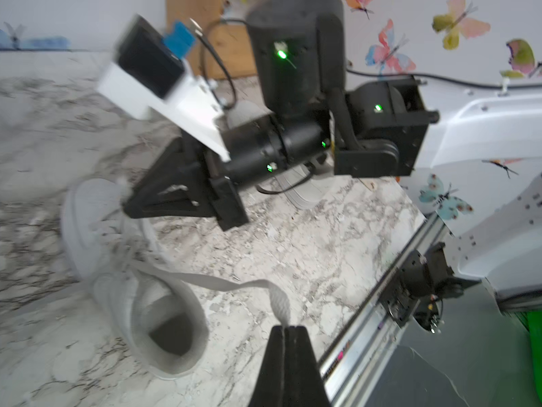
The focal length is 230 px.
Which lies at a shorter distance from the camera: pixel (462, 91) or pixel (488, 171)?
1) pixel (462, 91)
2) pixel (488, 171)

1) pixel (462, 91)

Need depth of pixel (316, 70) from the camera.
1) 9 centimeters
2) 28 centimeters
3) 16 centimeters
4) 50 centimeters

3) 16 centimeters

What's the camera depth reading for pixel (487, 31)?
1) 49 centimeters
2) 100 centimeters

1) 49 centimeters

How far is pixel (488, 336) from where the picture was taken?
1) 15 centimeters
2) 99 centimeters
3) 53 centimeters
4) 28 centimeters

3) 53 centimeters

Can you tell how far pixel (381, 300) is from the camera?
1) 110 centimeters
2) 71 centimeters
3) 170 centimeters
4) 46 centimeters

4) 46 centimeters

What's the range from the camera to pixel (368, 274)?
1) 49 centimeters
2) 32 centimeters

1) 49 centimeters

